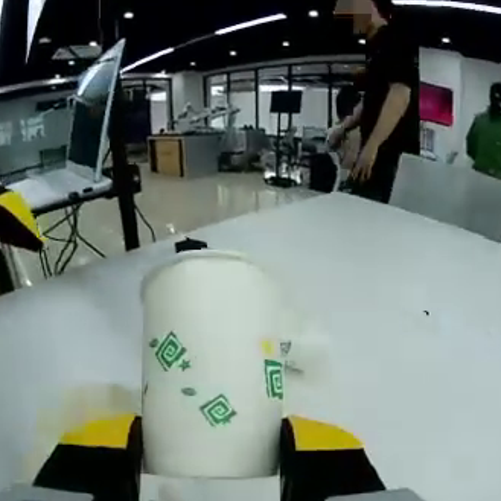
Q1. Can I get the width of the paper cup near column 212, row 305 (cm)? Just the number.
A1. 5.0

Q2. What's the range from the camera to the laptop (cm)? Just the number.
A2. 57.3

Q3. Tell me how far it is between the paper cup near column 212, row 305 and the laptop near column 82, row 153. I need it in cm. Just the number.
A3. 57.4

